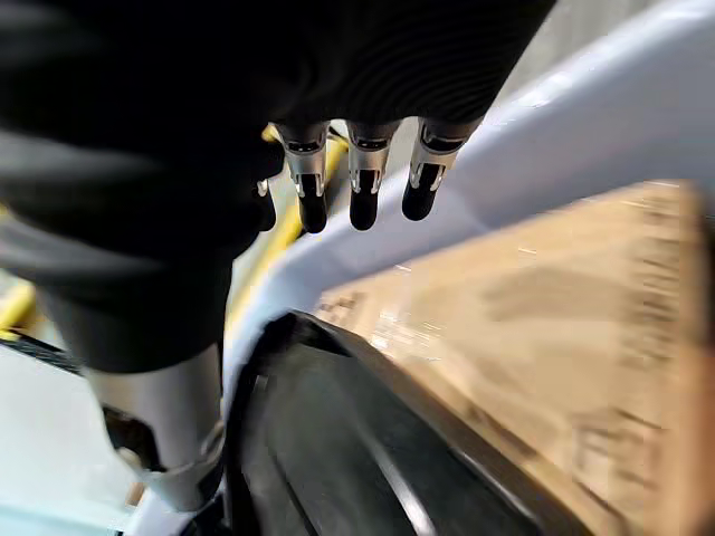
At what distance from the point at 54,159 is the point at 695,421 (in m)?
0.171

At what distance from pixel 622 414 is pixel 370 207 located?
125mm

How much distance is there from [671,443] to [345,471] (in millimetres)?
118

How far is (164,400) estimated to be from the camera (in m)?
0.069

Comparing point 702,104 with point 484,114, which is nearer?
point 484,114

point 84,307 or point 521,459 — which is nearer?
point 84,307

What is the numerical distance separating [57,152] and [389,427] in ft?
0.487

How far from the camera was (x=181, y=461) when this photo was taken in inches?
3.10

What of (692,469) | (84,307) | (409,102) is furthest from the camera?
(692,469)

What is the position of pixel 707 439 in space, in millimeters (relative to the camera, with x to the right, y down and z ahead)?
(113, 48, 106)

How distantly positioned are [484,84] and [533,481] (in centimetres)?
12.9

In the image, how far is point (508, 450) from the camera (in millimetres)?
143

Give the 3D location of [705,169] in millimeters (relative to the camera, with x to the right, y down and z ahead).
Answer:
(178, -56, 169)

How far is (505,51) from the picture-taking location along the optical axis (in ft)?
0.218

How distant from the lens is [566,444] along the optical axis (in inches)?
5.12

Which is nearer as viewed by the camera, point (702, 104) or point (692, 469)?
point (692, 469)

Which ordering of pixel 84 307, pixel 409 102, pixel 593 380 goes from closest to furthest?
pixel 84 307 → pixel 409 102 → pixel 593 380

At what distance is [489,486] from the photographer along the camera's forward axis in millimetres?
115

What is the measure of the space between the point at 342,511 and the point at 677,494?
0.115 metres

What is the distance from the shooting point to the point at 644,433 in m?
0.116

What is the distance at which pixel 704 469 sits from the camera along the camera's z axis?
10.2 centimetres

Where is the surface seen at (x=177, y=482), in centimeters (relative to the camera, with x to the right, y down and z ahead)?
(-3.8, 4.6, 8.2)

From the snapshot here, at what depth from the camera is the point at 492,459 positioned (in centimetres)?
12.9
